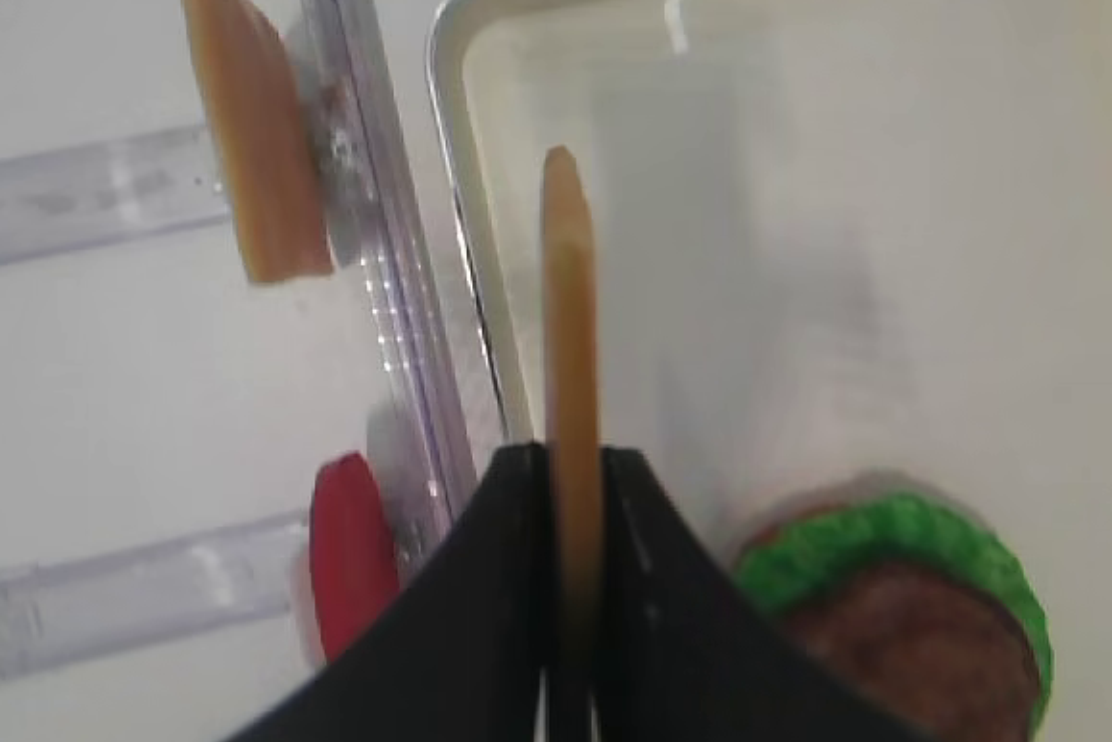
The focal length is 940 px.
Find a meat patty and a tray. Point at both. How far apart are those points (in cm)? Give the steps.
Meat patty: at (930, 648), depth ≈ 30.0 cm
Tray: at (870, 137), depth ≈ 33.0 cm
Offset across the image ≈ 16.6 cm
Depth offset = 33.0 - 30.0 = 3.0 cm
Total distance = sqrt(offset across the image^2 + depth offset^2) = sqrt(16.6^2 + 3.0^2) = 16.9 cm
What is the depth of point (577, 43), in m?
0.321
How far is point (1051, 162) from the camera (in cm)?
33.4
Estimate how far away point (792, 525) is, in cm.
31.5
